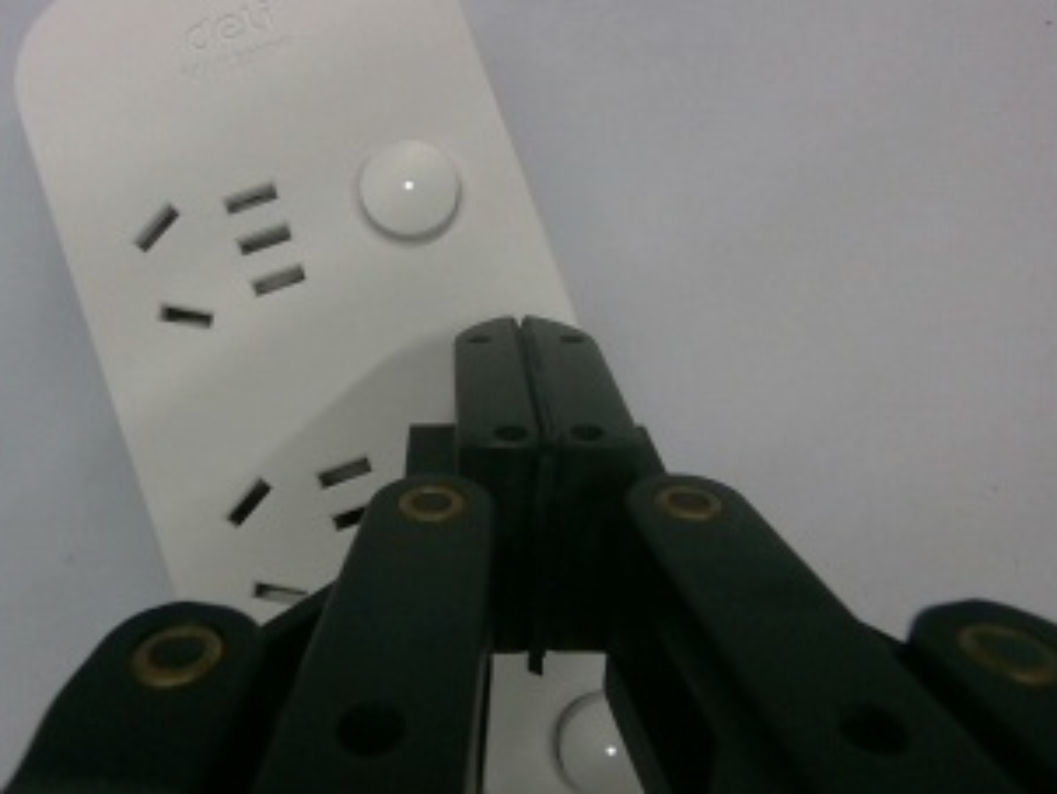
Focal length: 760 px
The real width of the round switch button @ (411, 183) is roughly 0.014 m.
